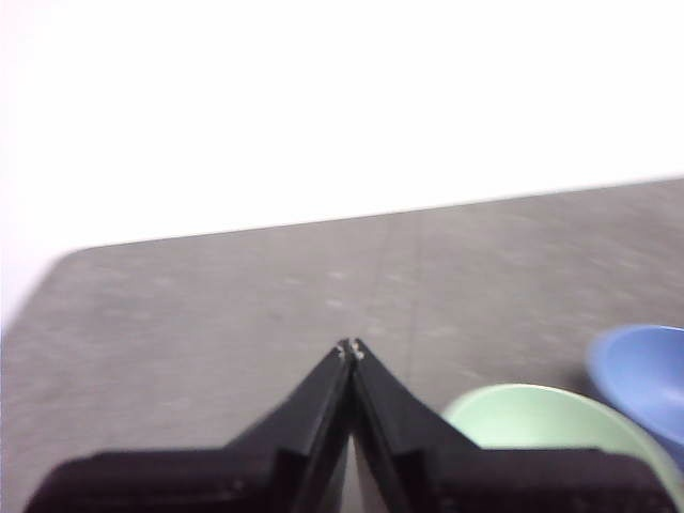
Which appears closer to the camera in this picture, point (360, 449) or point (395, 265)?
point (360, 449)

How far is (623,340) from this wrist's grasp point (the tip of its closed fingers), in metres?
0.40

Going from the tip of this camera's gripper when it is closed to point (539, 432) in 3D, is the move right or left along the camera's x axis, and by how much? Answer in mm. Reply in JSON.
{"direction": "right", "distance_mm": 151}

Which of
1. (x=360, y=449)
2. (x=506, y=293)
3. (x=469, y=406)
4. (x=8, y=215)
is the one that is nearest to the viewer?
(x=360, y=449)

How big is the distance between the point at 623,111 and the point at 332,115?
526 mm

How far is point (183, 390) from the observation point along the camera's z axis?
500 millimetres

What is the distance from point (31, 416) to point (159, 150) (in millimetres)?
431

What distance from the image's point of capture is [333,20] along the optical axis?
72.3cm

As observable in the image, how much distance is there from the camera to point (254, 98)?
0.75 metres

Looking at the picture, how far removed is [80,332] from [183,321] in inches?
4.79

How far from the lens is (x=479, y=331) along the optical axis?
565 millimetres

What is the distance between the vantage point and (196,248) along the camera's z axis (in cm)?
78.3

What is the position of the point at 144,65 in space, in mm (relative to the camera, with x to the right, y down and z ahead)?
(-298, -278, 708)

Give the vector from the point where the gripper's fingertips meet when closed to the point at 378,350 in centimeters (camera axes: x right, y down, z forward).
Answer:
(3.2, 7.7, 41.1)

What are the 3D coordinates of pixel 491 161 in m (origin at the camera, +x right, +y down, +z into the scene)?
(0.254, -0.172, 0.875)

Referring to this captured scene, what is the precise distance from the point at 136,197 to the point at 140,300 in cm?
21.5

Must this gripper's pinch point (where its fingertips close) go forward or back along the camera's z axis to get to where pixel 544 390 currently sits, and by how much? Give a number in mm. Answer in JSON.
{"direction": "forward", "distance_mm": 252}

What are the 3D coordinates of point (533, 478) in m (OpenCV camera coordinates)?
(0.020, 0.024, 0.053)

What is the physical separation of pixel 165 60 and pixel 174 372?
1.503 ft

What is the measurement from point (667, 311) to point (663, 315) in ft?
0.04

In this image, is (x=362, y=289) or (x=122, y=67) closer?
(x=362, y=289)

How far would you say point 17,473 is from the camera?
0.42 meters

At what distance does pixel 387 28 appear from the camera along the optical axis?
29.16 inches

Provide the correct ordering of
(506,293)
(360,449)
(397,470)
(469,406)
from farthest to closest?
(506,293) > (469,406) > (360,449) > (397,470)

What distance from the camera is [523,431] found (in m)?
0.39

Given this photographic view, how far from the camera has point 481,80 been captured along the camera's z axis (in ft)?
2.64

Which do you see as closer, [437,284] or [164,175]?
[437,284]
